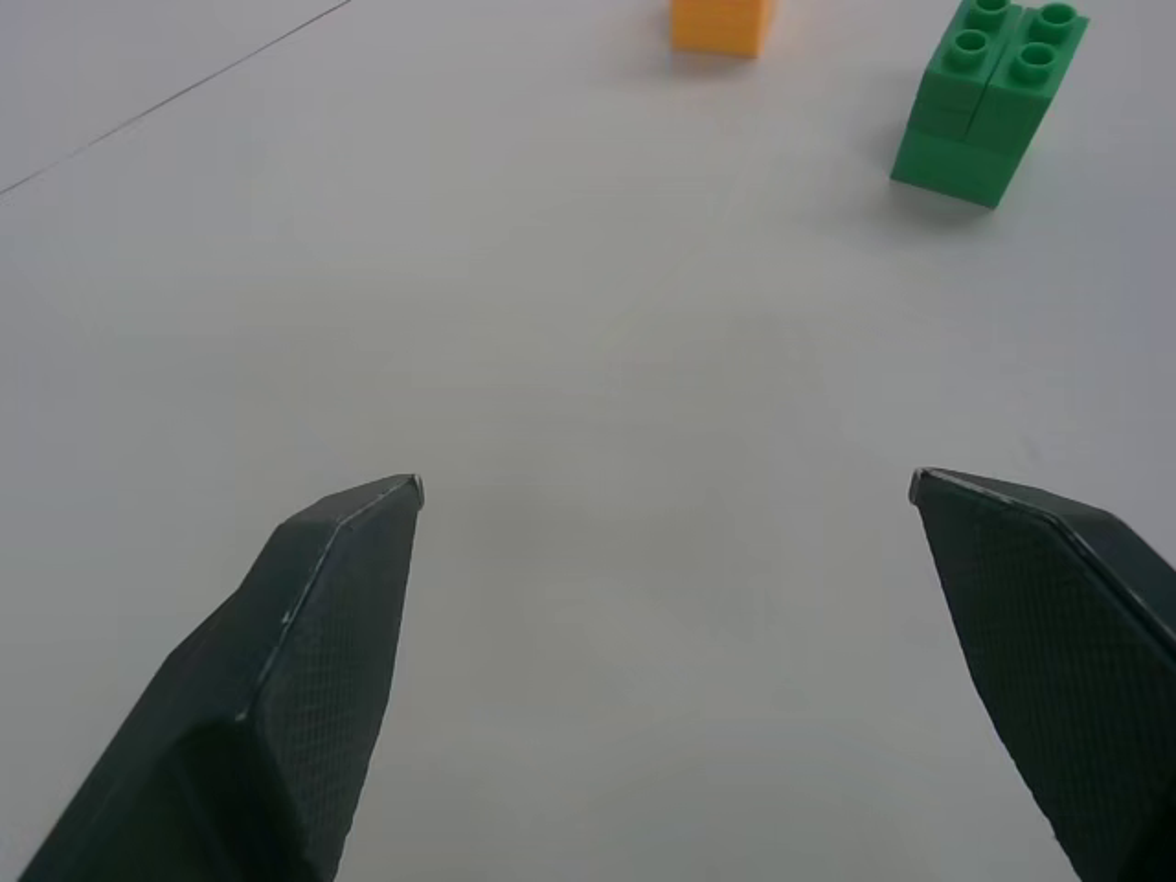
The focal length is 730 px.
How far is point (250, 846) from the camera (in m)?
0.058
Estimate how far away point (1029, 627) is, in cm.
7.4
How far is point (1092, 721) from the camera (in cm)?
6.5
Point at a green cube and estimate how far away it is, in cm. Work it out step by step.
Pixel: (991, 100)
Edges: (929, 66), (1040, 122)
Size in the image = √((1040 − 929)² + (122 − 66)²) = 124 px
Actual size ≈ 3.1 cm
Depth = focal length × actual size / size in the image = 730 × 3.1 / 124 = 18.2 cm
